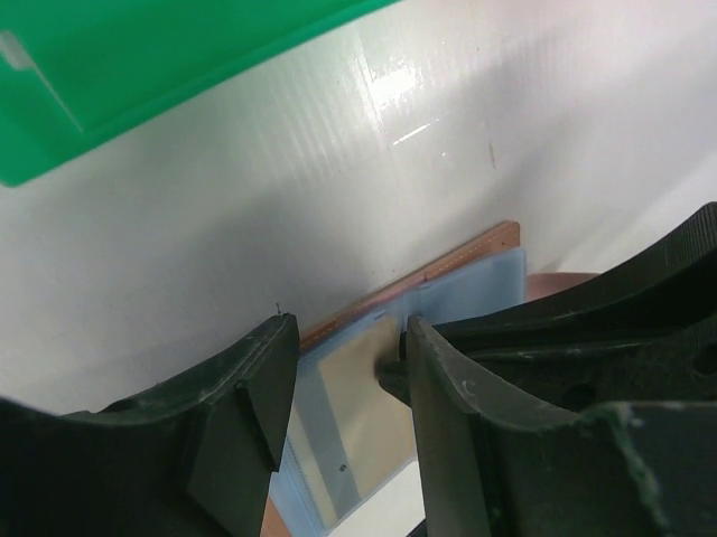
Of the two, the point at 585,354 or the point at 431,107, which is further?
the point at 431,107

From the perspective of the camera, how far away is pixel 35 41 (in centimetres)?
8.8

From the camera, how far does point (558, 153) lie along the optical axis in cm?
20.3

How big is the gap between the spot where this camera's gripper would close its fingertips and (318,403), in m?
0.039

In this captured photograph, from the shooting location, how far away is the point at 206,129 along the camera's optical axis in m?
0.113

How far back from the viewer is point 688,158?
288mm

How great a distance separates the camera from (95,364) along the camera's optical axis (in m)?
0.119

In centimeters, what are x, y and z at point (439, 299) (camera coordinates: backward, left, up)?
(-18.2, -3.2, -1.2)

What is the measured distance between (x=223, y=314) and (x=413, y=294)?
2.93 inches

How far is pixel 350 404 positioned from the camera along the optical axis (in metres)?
0.175

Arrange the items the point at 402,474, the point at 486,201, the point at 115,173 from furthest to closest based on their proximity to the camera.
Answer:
the point at 402,474 > the point at 486,201 > the point at 115,173

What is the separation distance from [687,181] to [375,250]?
0.268 metres

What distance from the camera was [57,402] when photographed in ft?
0.383

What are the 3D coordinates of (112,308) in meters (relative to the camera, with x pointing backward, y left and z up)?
(-0.116, 0.066, -0.010)

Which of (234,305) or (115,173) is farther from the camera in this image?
(234,305)

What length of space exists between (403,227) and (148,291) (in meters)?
0.089

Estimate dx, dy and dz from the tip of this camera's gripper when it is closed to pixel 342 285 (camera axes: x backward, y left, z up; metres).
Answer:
(-0.008, 0.002, 0.010)

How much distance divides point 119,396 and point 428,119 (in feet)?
0.433

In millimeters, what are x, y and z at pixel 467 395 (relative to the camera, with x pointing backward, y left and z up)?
(-79, -19, -23)

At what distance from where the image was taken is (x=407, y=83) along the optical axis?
0.143 m

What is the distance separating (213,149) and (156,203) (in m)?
0.020

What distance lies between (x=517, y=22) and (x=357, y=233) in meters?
0.098

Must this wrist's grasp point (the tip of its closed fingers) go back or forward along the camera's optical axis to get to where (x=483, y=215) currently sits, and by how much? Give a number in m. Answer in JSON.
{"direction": "forward", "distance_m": 0.038}

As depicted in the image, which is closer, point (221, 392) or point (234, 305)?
point (221, 392)

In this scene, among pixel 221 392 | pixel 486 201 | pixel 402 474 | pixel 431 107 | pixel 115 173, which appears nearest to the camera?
pixel 221 392

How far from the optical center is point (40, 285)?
4.13 inches

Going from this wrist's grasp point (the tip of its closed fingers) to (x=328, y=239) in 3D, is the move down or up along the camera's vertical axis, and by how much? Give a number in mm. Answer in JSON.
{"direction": "up", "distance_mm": 26}
